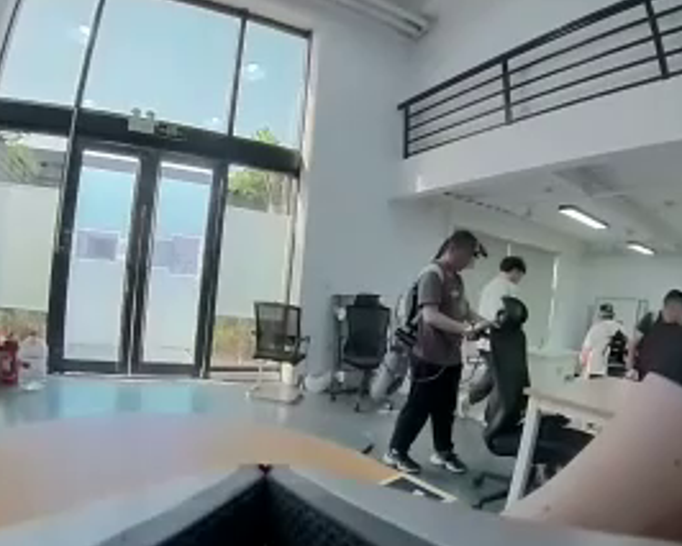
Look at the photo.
<question>Let me know the depth of point (6, 501). Measure in meters.</question>
<answer>0.39</answer>
<question>Checking: how far is point (6, 501) from point (116, 390), in meters?</question>
<answer>3.04</answer>
<question>3.6 m: is point (580, 278) farther than that from the camera? Return a boolean.</question>
<answer>True</answer>
<question>Is point (355, 206) at a shallower depth than point (614, 270)? Return a boolean.</question>
<answer>True</answer>
<question>I'm trying to figure out if point (116, 390) or point (457, 3) is closer to the camera. Which?</question>
<answer>point (116, 390)</answer>
<question>If you measured straight from point (580, 278) to point (355, 206) with a ruler, what would you get, in meters?</question>
<answer>4.67</answer>
